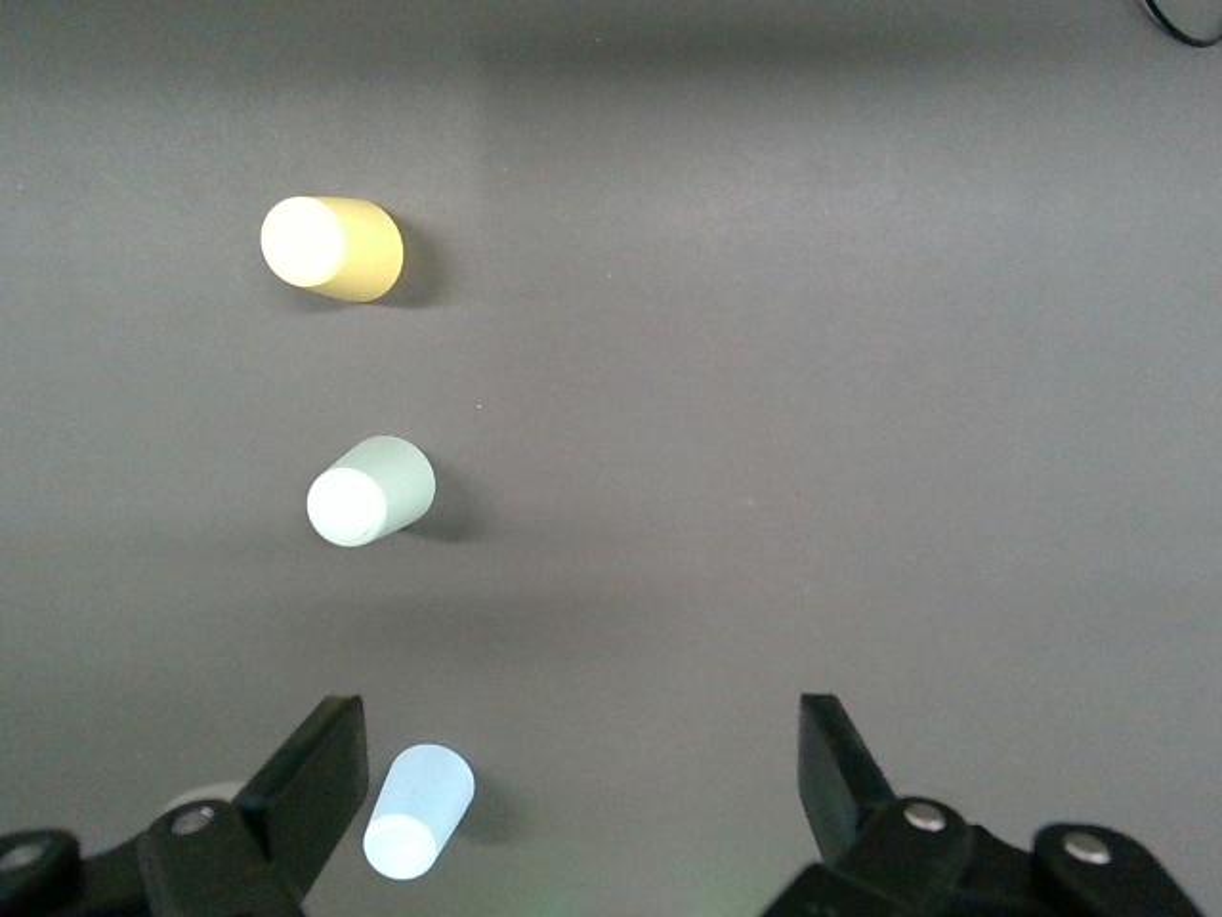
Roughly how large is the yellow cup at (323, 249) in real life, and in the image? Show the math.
Real size ≈ 9.9 cm
Edge pixels: (262, 249), (401, 249)
Size in pixels = 401 - 262 = 139 px
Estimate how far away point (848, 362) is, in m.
0.554
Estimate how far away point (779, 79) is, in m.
0.517
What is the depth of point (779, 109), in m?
0.521
